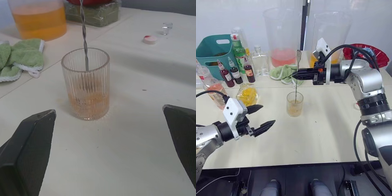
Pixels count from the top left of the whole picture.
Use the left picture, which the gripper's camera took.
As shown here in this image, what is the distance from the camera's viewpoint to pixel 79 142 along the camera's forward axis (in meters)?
0.233

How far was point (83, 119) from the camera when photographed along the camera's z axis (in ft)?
0.855

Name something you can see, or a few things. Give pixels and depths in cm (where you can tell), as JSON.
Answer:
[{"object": "cap", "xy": [150, 38], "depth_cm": 44.7}, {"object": "glass", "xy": [85, 88]}]

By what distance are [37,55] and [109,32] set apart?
10.19 inches

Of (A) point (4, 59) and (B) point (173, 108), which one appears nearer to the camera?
(B) point (173, 108)

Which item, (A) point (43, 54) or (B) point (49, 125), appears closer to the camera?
(B) point (49, 125)

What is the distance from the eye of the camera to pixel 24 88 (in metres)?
0.334

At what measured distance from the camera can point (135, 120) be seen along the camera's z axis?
25.6 cm

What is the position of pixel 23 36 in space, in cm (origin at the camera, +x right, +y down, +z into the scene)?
(-22.8, -18.9, 48.7)

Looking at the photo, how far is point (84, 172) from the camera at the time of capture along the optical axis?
0.199m

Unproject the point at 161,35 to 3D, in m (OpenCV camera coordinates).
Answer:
(0.189, -0.189, 0.484)

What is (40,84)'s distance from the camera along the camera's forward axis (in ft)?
1.115

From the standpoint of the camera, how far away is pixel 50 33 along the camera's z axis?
0.483 m

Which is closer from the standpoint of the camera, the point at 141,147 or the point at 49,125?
the point at 49,125

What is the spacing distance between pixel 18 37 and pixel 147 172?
538mm

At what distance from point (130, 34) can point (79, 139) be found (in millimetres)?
393

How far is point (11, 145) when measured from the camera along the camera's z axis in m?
0.062

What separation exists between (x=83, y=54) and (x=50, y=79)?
135 millimetres
